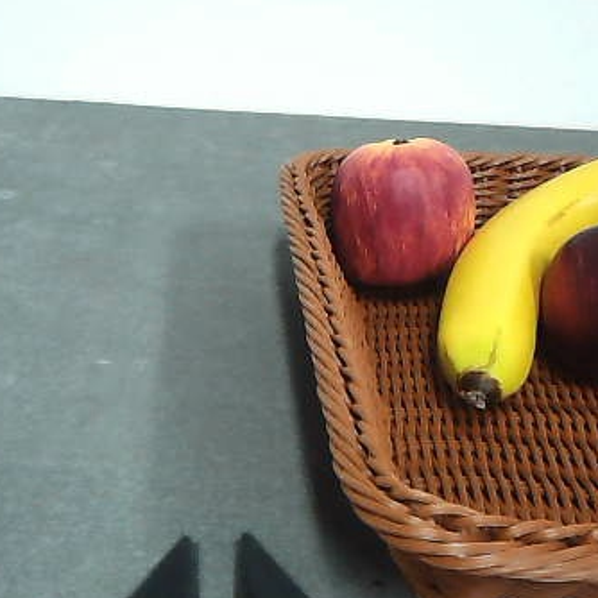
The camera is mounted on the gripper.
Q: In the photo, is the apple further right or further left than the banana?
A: left
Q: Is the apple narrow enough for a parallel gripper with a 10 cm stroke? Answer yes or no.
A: yes
